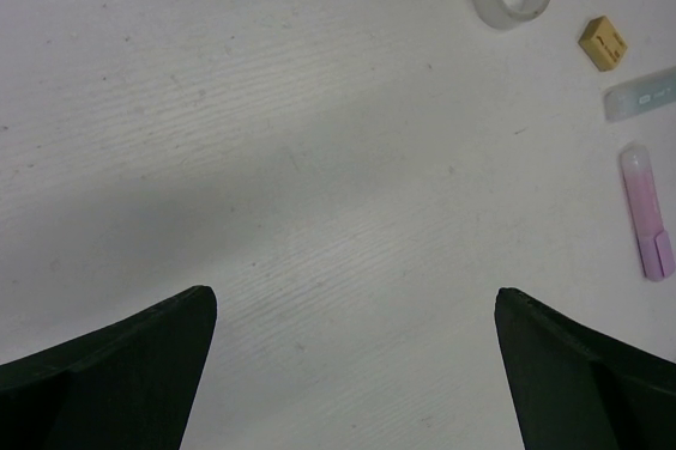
Query: Taking depth into account, what's the distance between the pink highlighter seen at (x=647, y=213) and the green-capped highlighter seen at (x=659, y=91) (metres)? Return JSON.
Result: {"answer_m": 0.095}
Query: Is the width of the small tan block seen at (x=603, y=43) above 0.05 m? Return JSON.
Result: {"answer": false}
